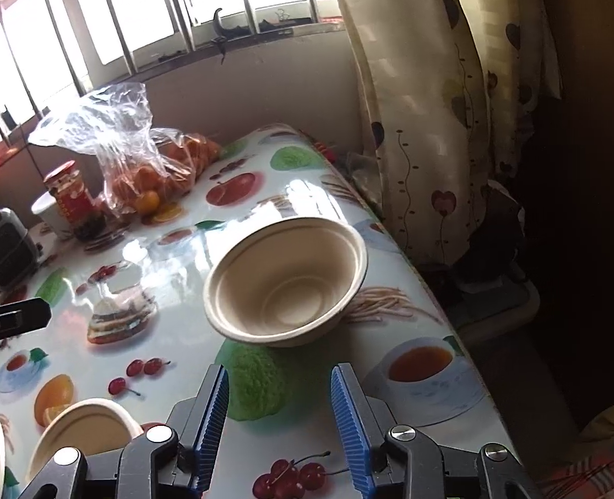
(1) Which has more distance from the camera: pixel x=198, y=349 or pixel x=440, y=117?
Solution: pixel x=440, y=117
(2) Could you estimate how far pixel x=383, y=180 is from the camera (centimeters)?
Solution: 51.0 centimetres
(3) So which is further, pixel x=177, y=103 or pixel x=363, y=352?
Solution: pixel x=177, y=103
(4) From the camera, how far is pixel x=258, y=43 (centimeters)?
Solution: 58.9 centimetres
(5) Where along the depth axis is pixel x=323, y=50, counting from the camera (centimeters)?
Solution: 61.7 centimetres
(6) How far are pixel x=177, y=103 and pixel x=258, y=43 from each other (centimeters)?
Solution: 22.0 centimetres
